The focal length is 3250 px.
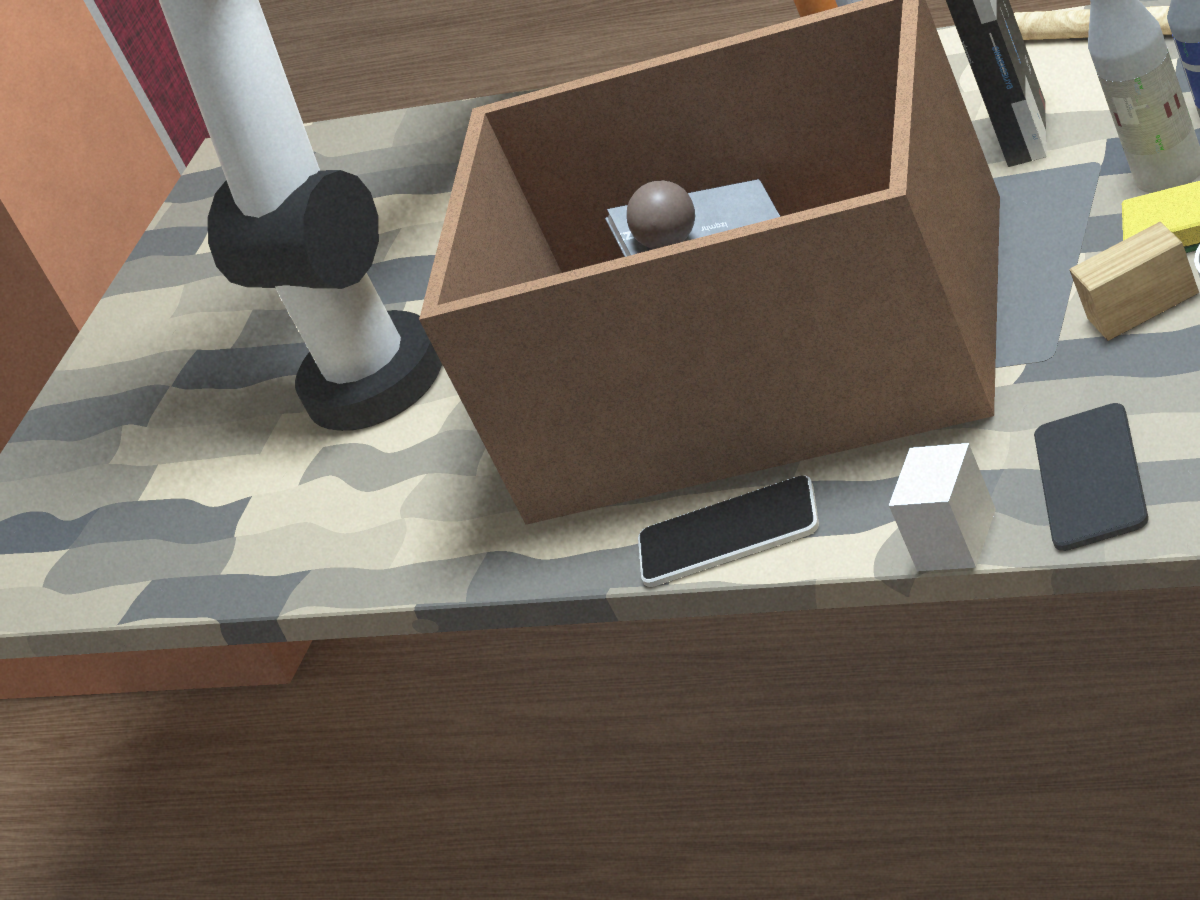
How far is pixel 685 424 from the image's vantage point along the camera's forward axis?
8.468ft

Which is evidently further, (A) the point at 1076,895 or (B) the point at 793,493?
(A) the point at 1076,895

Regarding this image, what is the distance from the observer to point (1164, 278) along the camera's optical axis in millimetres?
2545

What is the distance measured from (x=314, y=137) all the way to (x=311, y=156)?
551 millimetres

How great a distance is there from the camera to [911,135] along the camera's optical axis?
2485 mm

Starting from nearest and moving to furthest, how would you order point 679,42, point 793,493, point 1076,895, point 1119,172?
point 793,493 < point 1119,172 < point 1076,895 < point 679,42

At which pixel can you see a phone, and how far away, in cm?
(727, 531), 254.4 cm

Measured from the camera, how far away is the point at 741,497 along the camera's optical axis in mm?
2571

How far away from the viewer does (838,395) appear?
254.6 centimetres

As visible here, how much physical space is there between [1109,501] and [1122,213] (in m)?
0.340

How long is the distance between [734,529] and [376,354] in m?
0.464

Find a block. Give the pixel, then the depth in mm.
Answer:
(1134,280), 2538 mm

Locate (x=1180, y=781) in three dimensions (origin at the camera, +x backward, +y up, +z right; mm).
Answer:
(-3058, -312, 547)

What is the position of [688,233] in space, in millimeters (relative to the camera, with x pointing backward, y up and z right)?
(-2662, 177, 73)

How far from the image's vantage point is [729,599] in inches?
98.86

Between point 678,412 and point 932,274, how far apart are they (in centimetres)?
24.3

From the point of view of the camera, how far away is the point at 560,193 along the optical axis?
9.197 feet

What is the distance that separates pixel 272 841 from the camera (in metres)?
3.502

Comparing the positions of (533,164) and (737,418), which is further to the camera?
(533,164)
